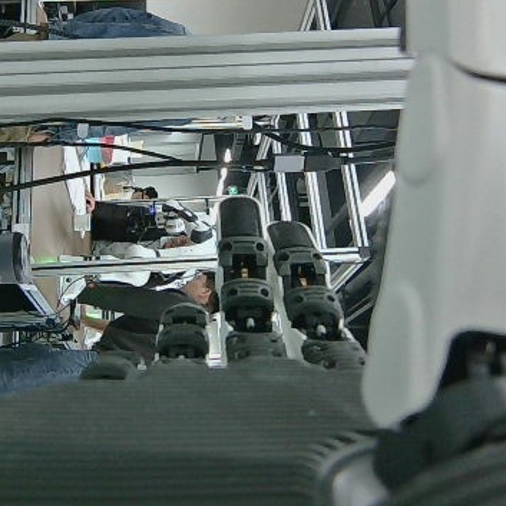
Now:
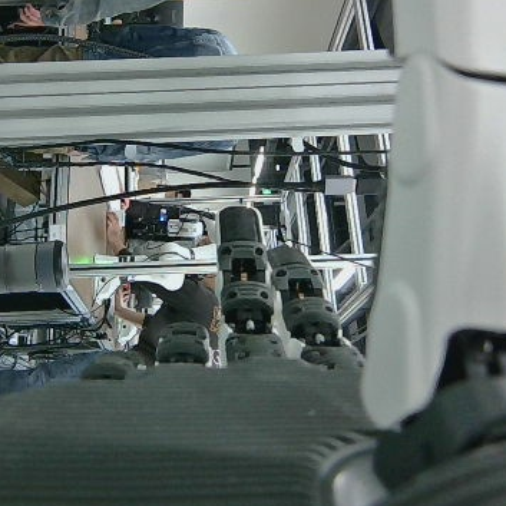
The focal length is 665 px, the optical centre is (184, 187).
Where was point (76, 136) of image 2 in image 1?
[31, 116]
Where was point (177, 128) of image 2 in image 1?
[132, 106]
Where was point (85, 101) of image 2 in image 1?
[39, 80]
